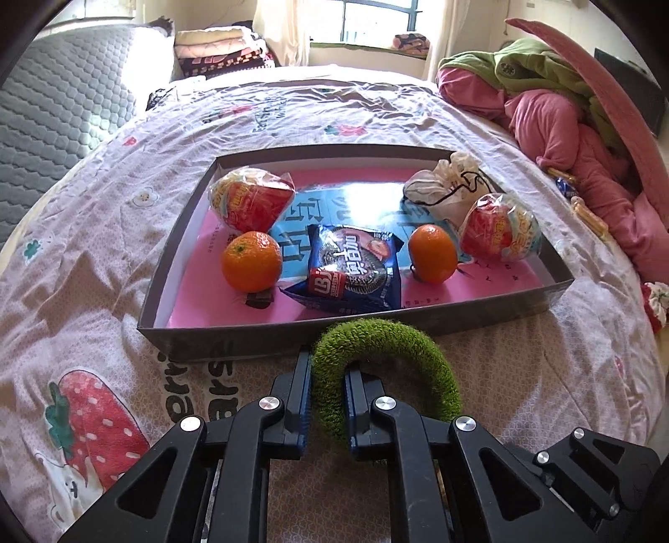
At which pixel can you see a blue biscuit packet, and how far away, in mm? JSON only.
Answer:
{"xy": [353, 267], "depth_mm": 143}

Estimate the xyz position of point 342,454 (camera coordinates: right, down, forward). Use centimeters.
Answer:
(0.6, 8.2, 10.8)

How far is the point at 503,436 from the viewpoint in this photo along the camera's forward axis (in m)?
0.109

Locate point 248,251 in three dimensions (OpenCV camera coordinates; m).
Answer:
(-0.048, -0.021, 0.144)

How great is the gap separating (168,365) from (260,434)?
10.3cm

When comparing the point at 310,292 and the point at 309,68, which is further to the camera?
the point at 309,68

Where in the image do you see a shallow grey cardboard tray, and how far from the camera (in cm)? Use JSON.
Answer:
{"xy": [217, 341], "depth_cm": 11.9}

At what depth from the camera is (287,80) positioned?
2.186 ft

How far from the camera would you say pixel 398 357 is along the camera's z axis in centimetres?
11.1

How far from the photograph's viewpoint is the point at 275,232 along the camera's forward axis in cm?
20.4

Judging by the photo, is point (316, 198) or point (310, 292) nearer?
point (310, 292)

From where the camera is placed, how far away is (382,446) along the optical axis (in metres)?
0.066

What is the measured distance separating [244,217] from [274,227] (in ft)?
0.135

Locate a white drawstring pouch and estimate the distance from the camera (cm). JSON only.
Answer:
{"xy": [443, 184], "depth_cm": 21.0}

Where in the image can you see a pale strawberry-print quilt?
[105,259]

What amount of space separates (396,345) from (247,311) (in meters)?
0.094

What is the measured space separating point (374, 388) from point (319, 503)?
0.232 ft

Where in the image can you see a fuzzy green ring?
(389, 342)

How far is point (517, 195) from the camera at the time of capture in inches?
10.39

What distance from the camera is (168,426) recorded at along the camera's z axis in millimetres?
103

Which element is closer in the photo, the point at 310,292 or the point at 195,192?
the point at 310,292

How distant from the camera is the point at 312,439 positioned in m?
0.111
